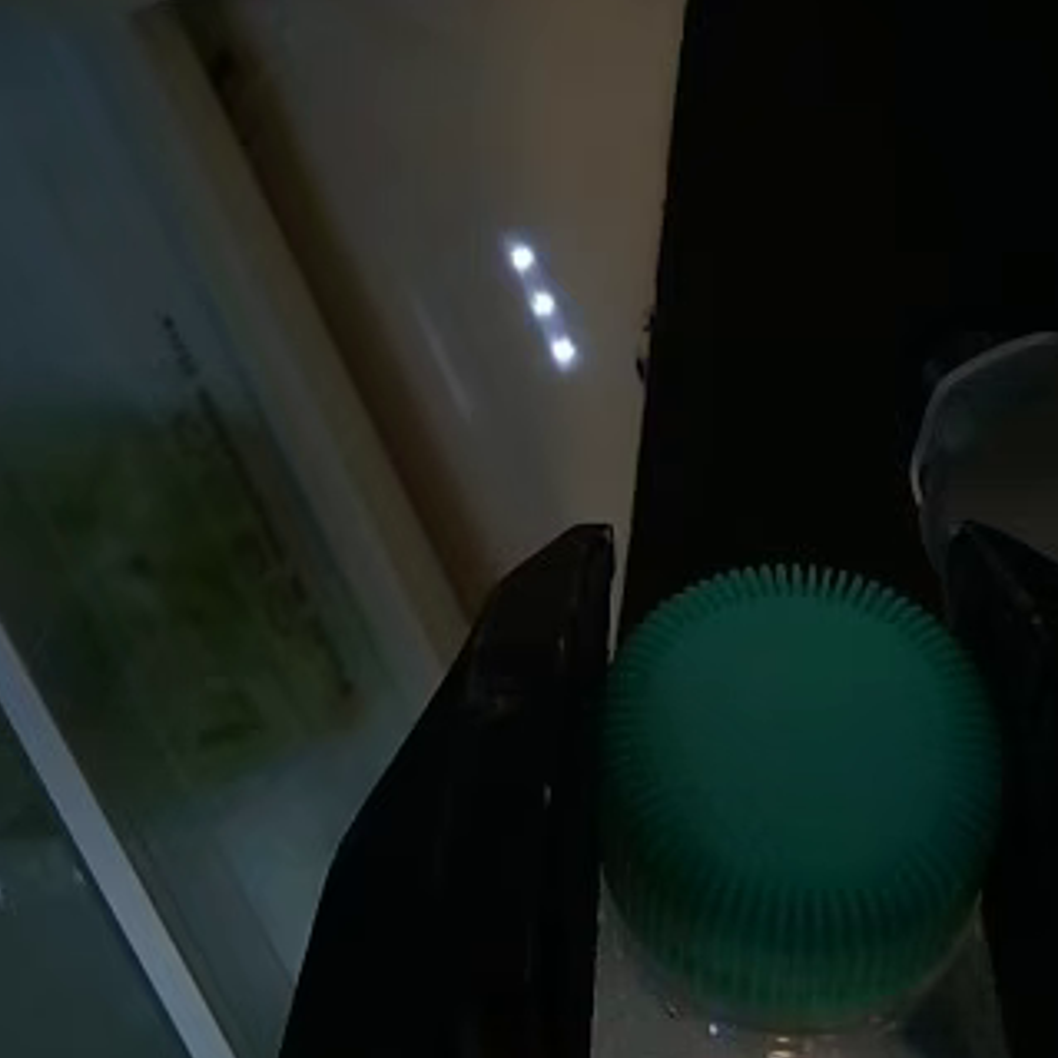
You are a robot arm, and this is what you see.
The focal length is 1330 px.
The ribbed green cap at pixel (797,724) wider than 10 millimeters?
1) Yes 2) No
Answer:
1)
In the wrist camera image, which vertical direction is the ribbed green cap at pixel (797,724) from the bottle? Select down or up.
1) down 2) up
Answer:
2)
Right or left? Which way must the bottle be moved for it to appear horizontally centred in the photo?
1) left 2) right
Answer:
1)
